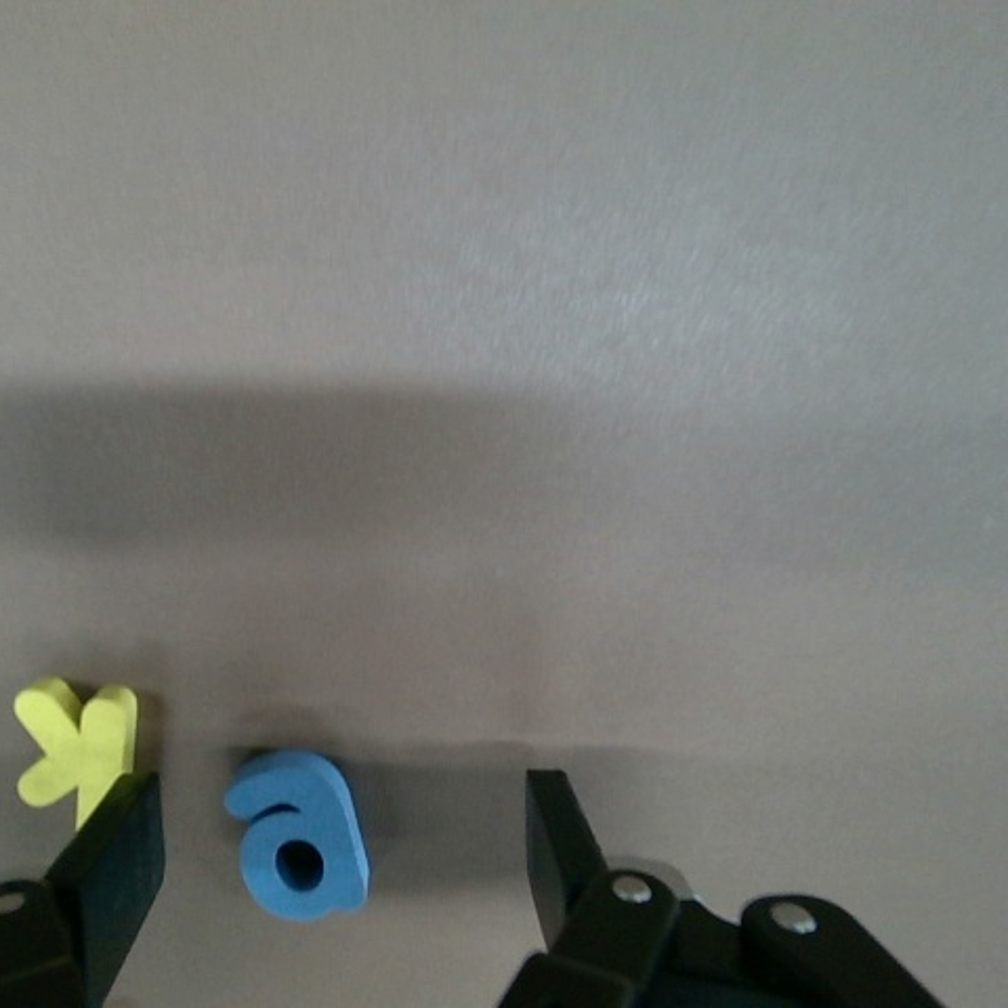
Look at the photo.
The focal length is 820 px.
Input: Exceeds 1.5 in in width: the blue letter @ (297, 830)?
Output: nope
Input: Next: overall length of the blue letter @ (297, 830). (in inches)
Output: 1.4
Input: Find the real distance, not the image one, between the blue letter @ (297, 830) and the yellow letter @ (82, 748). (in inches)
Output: 1.8
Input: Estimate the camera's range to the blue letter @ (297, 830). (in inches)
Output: 6.3
